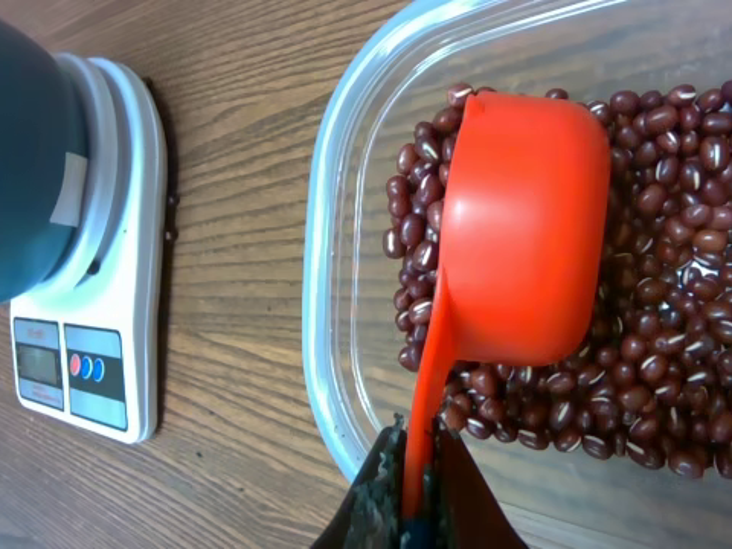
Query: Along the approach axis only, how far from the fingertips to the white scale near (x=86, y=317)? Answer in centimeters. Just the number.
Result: 16.9
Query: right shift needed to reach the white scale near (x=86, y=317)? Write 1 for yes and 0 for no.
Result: 0
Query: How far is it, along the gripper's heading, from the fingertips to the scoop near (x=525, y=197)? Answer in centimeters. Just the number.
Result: 2.1
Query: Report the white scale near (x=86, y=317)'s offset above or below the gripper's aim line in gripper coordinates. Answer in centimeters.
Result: down: 6.8
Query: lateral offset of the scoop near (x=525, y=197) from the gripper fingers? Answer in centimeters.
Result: right: 1.8
